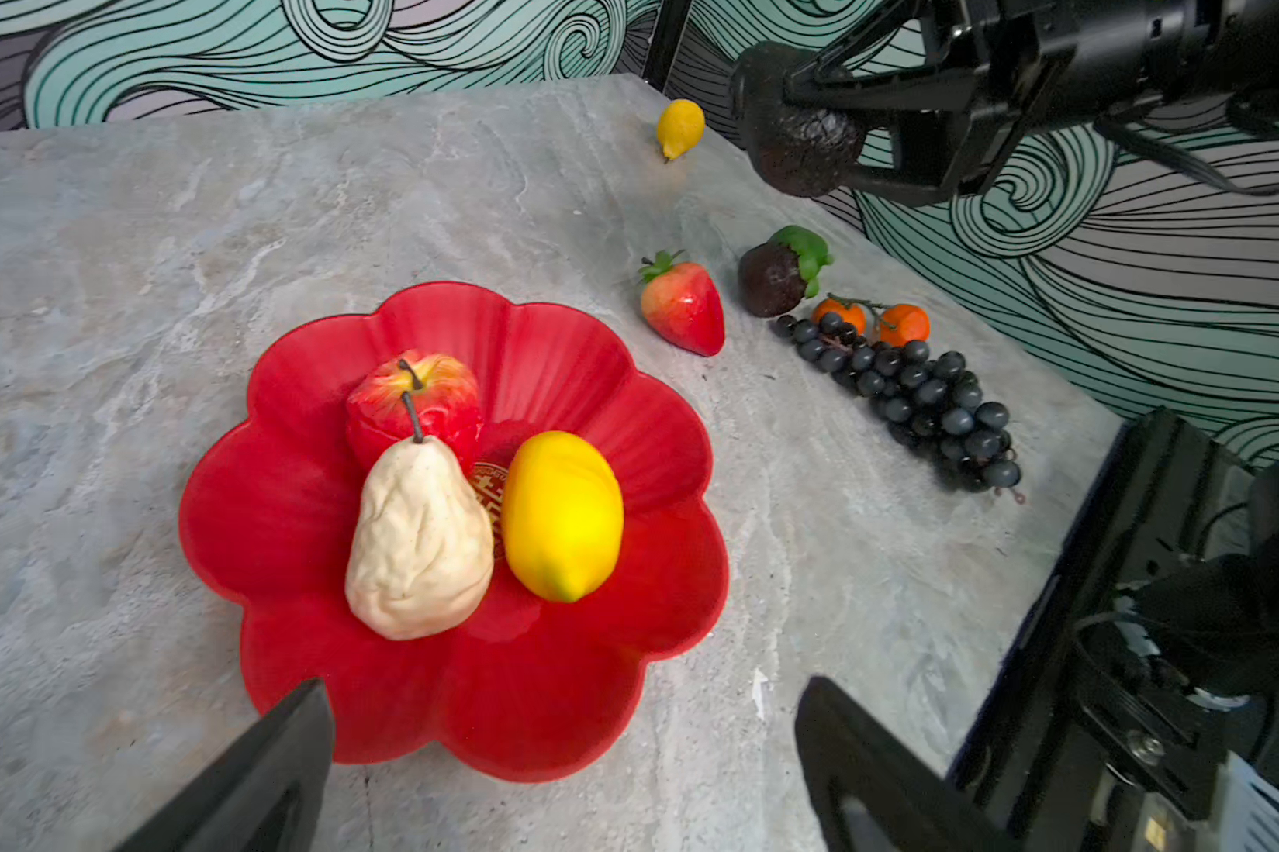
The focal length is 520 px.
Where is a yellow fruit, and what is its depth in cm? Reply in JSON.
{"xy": [561, 501], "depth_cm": 24.1}
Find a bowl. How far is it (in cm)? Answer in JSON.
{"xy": [520, 688], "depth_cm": 22.9}
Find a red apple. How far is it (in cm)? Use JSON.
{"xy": [447, 394], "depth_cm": 25.7}
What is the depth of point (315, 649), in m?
0.21
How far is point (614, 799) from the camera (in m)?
0.23
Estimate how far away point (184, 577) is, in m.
0.25
